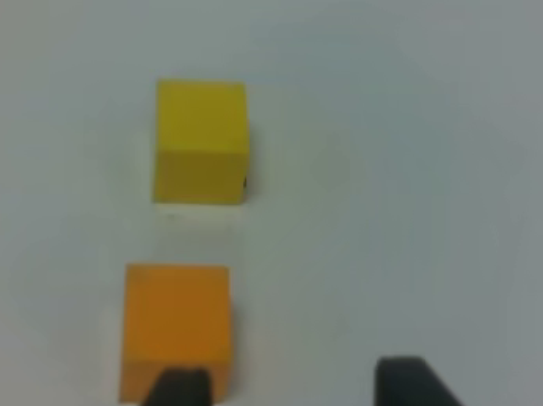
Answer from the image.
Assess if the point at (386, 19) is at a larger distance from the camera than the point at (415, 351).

Yes.

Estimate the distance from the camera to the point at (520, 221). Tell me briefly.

Depth: 45.9 centimeters.

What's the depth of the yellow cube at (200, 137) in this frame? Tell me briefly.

Maybe 40.4 centimeters.

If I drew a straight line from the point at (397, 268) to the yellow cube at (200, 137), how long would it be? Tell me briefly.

It comes to 10.7 centimeters.

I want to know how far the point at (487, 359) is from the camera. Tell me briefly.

41.0 centimeters or so.

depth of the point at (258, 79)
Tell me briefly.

Looks like 48.4 centimeters.

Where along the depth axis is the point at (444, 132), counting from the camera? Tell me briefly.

Maybe 48.5 centimeters.

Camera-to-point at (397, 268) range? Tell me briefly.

It's roughly 42.9 centimeters from the lens.

